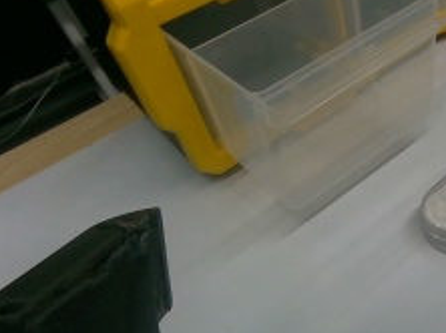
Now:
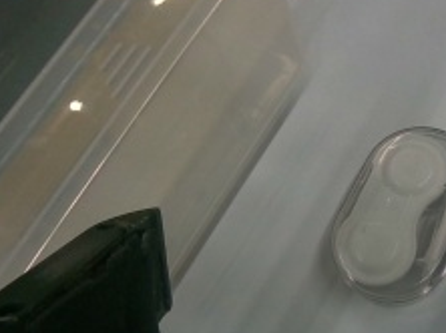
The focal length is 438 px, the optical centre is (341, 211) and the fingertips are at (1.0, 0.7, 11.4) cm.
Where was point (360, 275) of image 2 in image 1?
[436, 221]
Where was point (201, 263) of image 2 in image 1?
[332, 210]
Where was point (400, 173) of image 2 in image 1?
out of view
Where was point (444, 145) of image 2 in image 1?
out of view
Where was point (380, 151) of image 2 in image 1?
out of view
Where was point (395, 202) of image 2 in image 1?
out of view
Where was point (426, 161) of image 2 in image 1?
out of view
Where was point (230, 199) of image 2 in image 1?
[359, 181]
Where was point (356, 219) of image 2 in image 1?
[441, 194]
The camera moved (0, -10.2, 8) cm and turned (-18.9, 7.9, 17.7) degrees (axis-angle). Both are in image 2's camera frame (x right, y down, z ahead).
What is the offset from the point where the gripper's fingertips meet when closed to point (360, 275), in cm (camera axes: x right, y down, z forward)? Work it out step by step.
Same point in image 1: (436, 221)
Lens distortion: small
With the camera's turn undone = (436, 221) rotated by (18.9, -7.9, -17.7) degrees = (354, 54)
Parallax in y = 54 - 275 = -221 px
Pixels from centre = 54 - 211 = -157 px
Depth = (focal length · move down - pixels from centre · move ahead) / parallax = (438 · (-10.2) - (-157) · 8) / (-221) = (-4467.6 - (-1256)) / (-221) = -3211.6 / (-221) = 14.5 cm
Right of the camera = (x - centre x) · depth / focal length = (360 - 341) · 14.5 / 438 = 0.6 cm
Down from the camera = (y - centre y) · depth / focal length = (275 - 211) · 14.5 / 438 = 2.1 cm
Offset = (right, down, depth) - fingertips = (0.6, 2.1, 14.5) - (1.0, 0.7, 11.4) = (-0.4, 1.4, 3.1) cm
Between the fingers? no
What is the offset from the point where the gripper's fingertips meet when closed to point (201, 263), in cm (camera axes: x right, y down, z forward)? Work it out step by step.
Same point in image 1: (332, 210)
Lens distortion: small
With the camera's turn undone = (332, 210) rotated by (18.9, -7.9, -17.7) degrees = (246, 74)
Parallax in y = 74 - 263 = -189 px
Pixels from centre = 74 - 211 = -137 px
Depth = (focal length · move down - pixels from centre · move ahead) / parallax = (438 · (-10.2) - (-137) · 8) / (-189) = (-4467.6 - (-1096)) / (-189) = -3371.6 / (-189) = 17.8 cm
Right of the camera = (x - centre x) · depth / focal length = (201 - 341) · 17.8 / 438 = -5.7 cm
Down from the camera = (y - centre y) · depth / focal length = (263 - 211) · 17.8 / 438 = 2.1 cm
Offset = (right, down, depth) - fingertips = (-5.7, 2.1, 17.8) - (1.0, 0.7, 11.4) = (-6.7, 1.4, 6.4) cm
Between the fingers? no
